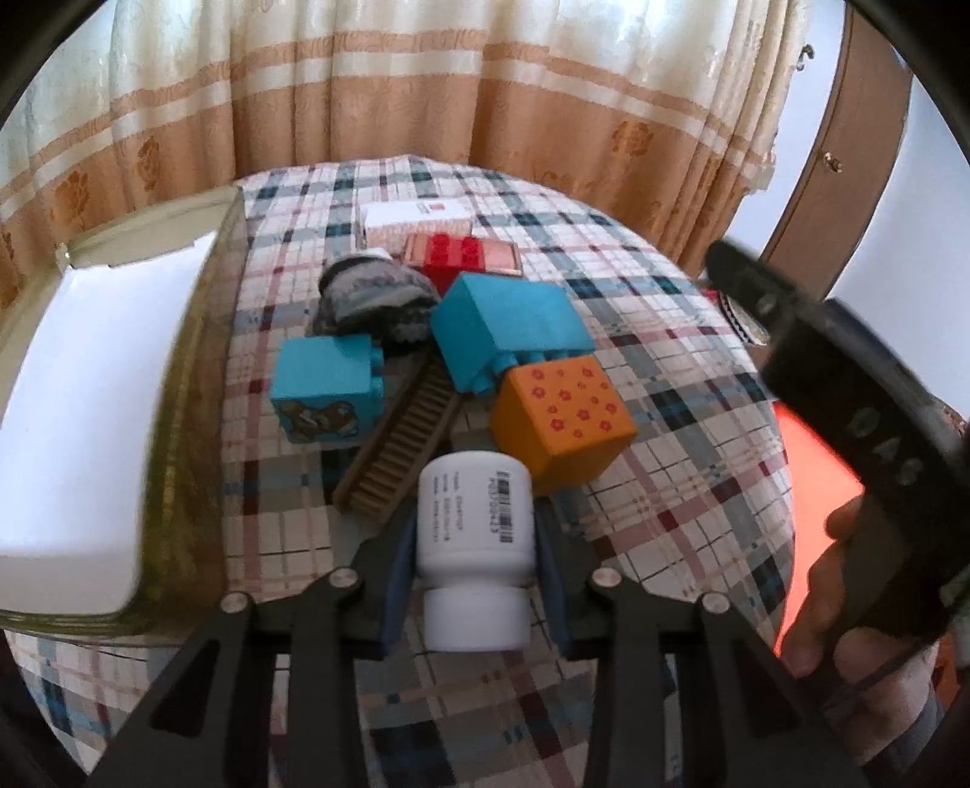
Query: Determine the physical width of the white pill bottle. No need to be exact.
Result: 0.03 m
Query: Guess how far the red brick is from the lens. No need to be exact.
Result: 0.18 m
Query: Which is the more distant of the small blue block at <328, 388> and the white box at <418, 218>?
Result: the white box
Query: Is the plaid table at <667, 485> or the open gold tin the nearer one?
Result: the open gold tin
